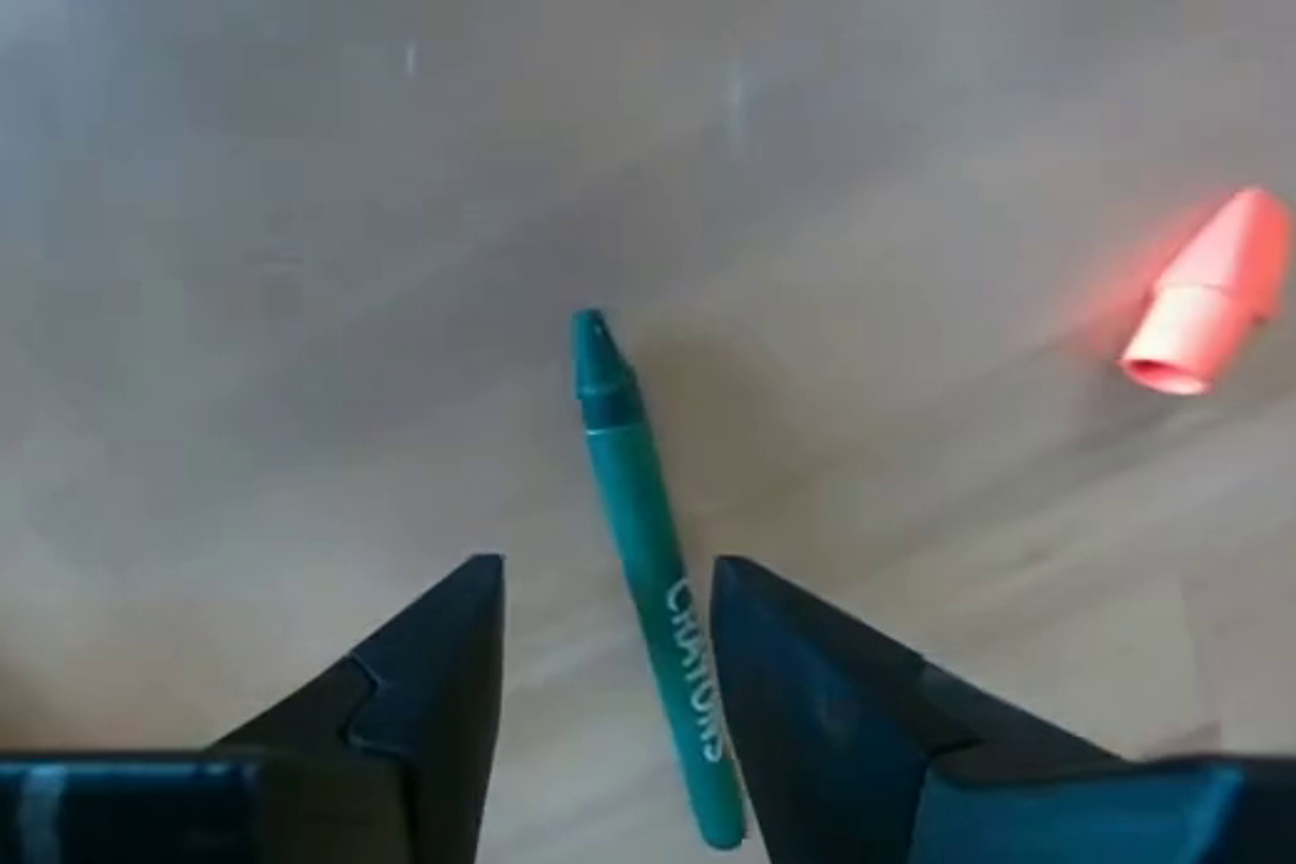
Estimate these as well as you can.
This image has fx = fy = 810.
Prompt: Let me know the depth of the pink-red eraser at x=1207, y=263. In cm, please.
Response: Somewhere near 9.5 cm.

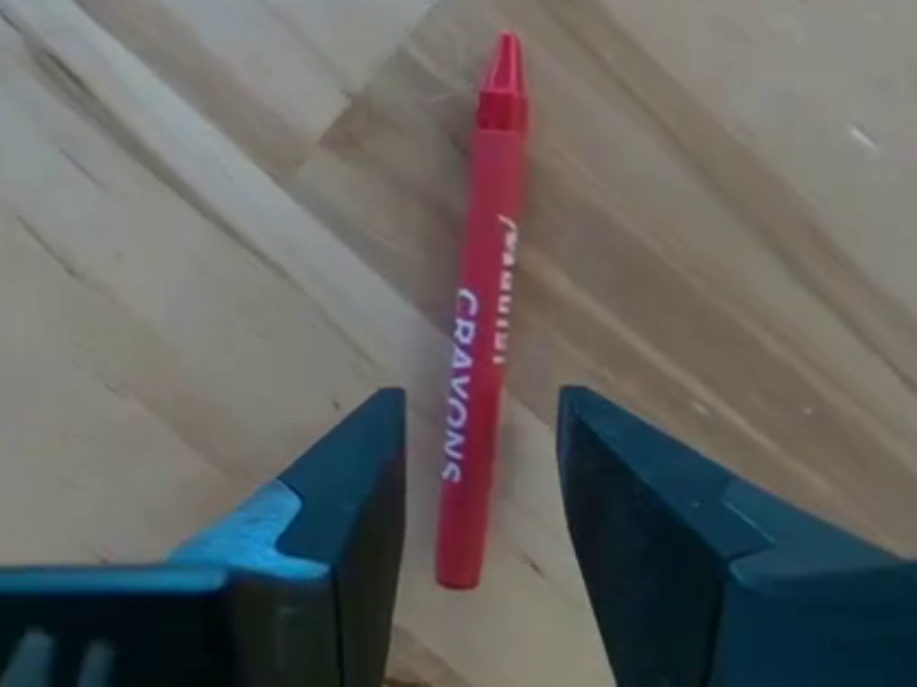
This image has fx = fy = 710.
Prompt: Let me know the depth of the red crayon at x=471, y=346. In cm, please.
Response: Somewhere near 11.0 cm.

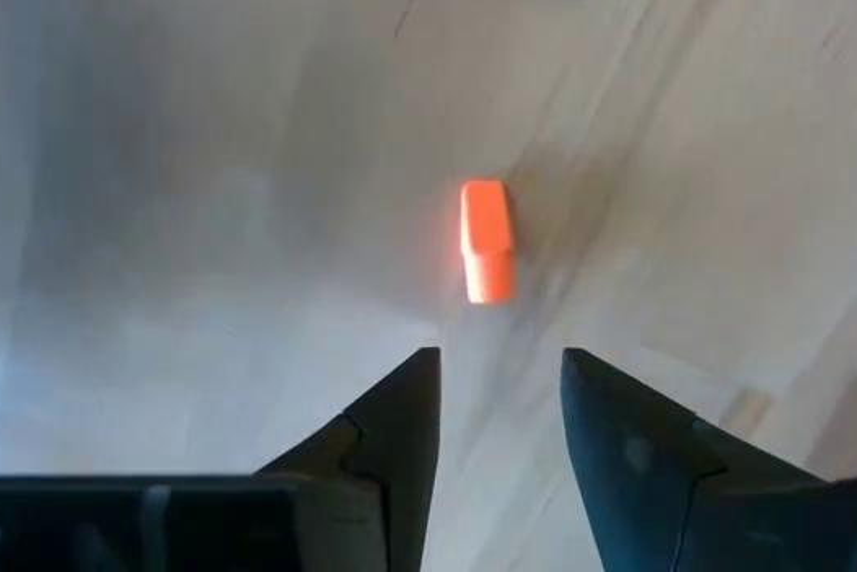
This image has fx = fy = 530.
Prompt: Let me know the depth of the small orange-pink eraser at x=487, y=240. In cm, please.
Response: Somewhere near 10.5 cm.

